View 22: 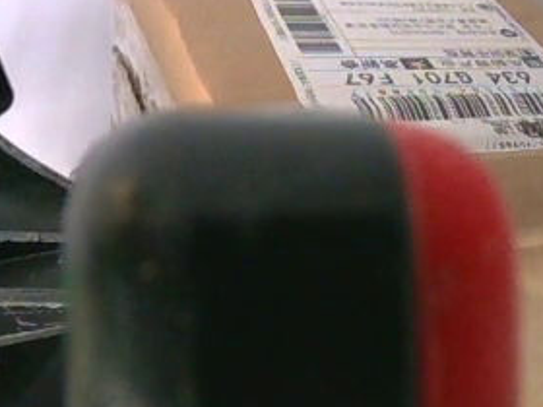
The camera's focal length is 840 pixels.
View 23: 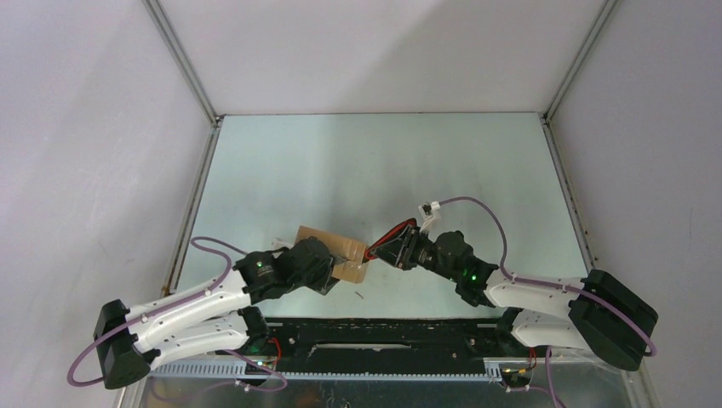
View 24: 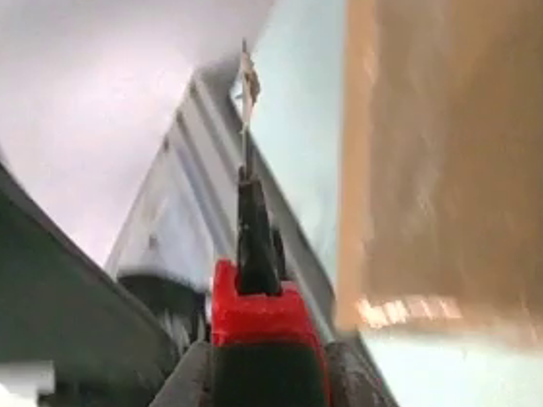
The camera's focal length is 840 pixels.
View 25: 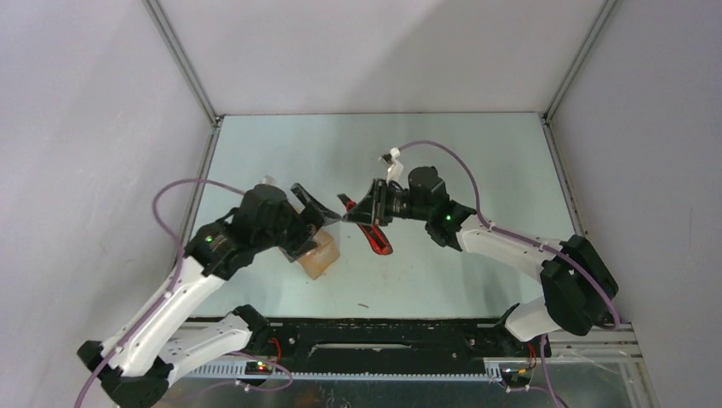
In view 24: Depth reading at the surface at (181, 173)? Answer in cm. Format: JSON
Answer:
{"estimate_cm": 72.6}
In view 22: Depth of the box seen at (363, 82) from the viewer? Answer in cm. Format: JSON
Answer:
{"estimate_cm": 20.2}
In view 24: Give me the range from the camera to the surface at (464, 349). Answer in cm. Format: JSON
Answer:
{"estimate_cm": 40.6}
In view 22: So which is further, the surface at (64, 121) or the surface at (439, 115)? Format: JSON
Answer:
{"estimate": "surface at (64, 121)"}
